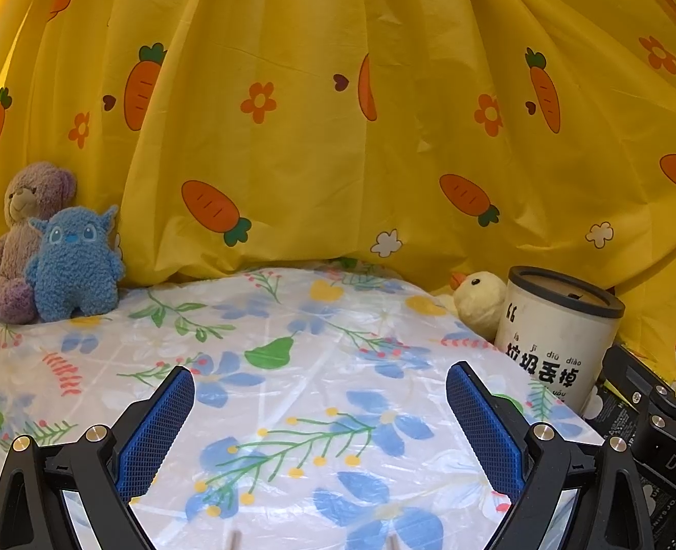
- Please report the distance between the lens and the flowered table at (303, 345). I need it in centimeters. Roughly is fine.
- 42 centimeters.
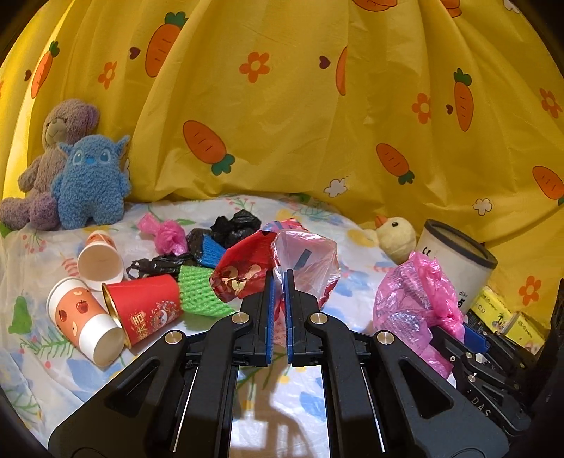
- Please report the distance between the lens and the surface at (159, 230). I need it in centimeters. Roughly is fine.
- 31 centimeters.
